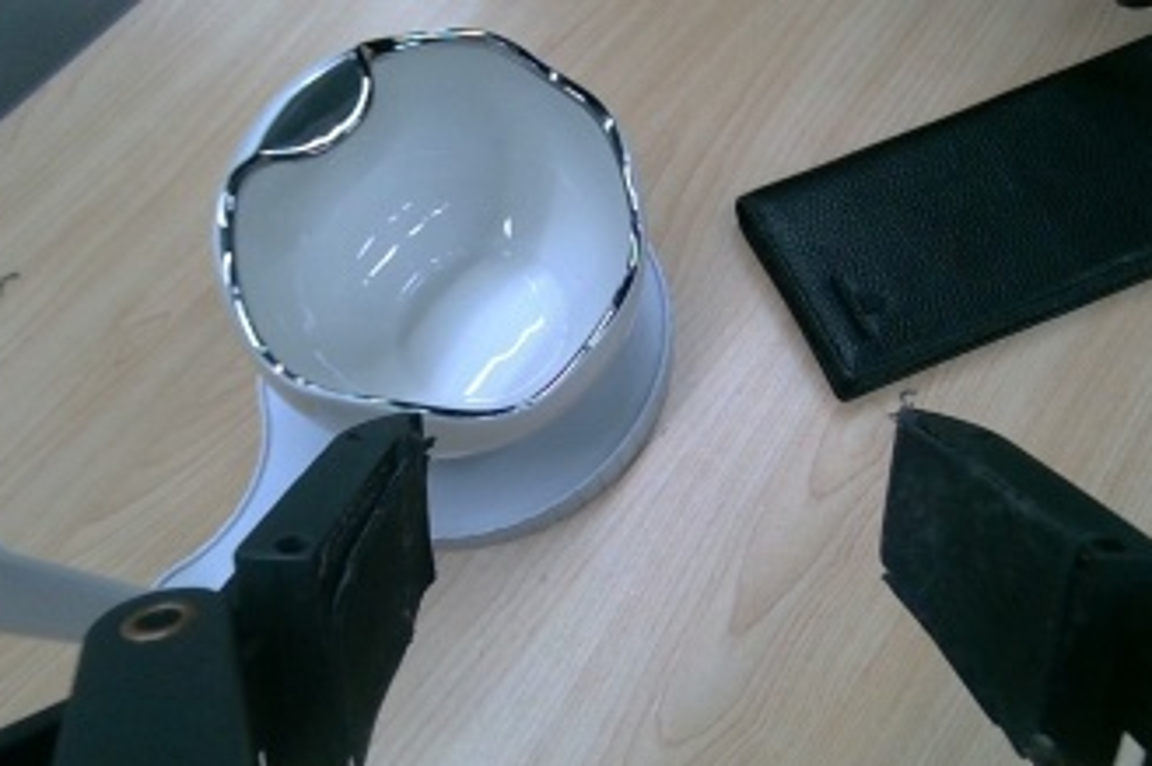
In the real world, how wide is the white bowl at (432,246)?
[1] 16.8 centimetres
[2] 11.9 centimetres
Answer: 2
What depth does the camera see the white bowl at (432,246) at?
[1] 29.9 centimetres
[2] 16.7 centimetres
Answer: 1
